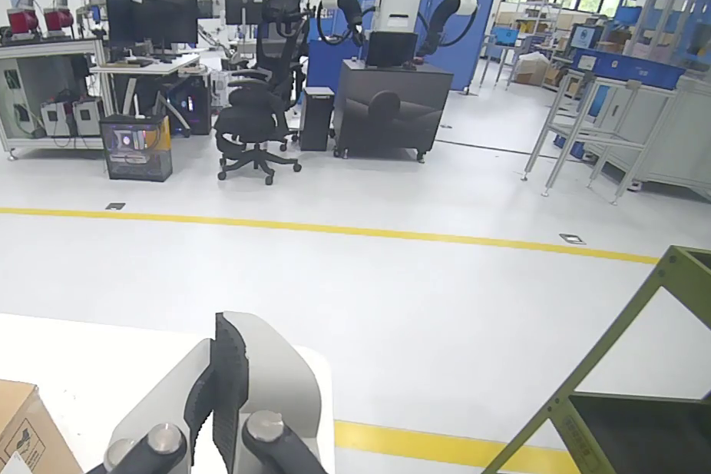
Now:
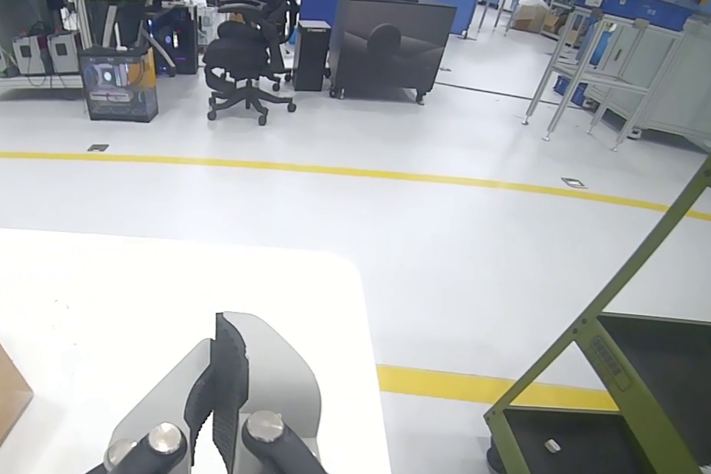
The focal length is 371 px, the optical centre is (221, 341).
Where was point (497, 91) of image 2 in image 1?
[497, 146]
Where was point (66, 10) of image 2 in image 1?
[91, 78]
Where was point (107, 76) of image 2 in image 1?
[126, 140]
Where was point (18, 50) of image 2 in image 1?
[45, 114]
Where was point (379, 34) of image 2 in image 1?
[379, 100]
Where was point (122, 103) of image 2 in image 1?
[139, 164]
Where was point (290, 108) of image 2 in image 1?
[296, 168]
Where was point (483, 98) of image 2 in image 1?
[482, 154]
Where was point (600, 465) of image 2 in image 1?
out of view
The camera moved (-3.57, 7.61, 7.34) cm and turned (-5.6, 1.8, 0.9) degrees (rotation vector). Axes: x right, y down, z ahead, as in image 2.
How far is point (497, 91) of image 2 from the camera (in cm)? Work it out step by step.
Same point in image 1: (497, 146)
Lens distortion: too large to triangulate
Depth ≈ 321.1 cm
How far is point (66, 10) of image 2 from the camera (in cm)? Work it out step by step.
Same point in image 1: (91, 78)
Lens distortion: too large to triangulate
Depth ≈ 297.3 cm
